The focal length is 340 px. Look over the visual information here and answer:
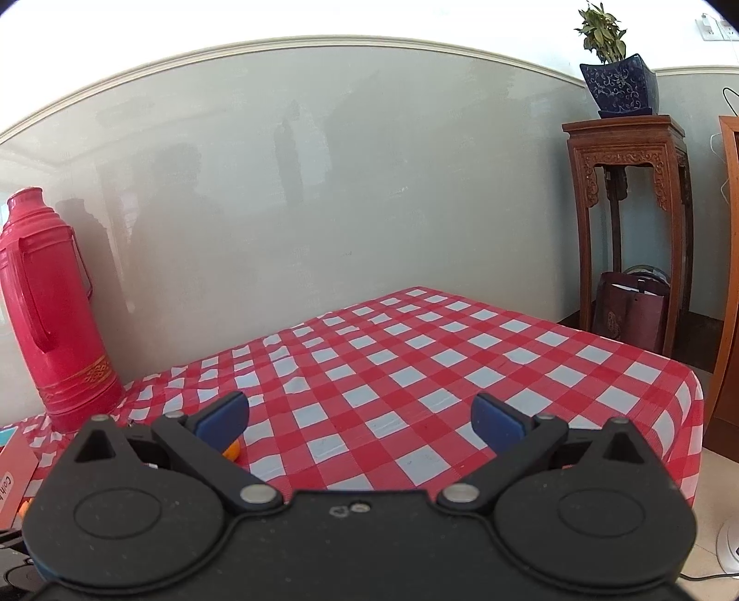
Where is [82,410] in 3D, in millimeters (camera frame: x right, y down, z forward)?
(-396, 136, 354)

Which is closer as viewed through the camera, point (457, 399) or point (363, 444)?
point (363, 444)

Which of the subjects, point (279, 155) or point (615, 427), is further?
point (279, 155)

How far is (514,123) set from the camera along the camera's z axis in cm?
73.8

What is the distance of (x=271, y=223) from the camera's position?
56.7 cm

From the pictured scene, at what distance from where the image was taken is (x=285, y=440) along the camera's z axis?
0.967 ft

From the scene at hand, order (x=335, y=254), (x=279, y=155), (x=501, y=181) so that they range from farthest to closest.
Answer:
(x=501, y=181) → (x=335, y=254) → (x=279, y=155)

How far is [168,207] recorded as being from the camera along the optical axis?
19.26 inches

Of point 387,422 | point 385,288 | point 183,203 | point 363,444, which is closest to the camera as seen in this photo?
point 363,444

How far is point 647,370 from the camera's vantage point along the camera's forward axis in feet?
0.794

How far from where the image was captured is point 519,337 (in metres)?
0.382

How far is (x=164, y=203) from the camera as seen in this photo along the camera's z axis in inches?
19.06

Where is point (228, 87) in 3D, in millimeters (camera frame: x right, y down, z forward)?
(-236, -402, 479)

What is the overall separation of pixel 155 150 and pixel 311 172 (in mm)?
285

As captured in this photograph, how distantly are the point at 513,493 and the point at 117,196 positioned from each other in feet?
2.072

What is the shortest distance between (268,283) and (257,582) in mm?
577

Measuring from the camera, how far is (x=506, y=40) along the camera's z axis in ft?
2.302

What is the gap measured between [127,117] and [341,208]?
1.439 feet

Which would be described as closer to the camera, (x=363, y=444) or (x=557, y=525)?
(x=557, y=525)

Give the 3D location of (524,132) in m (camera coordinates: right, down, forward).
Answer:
(0.436, -0.487, 0.756)

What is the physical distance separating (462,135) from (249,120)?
46.2 centimetres

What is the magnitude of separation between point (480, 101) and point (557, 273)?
0.534m

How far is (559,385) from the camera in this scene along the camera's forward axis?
273 millimetres
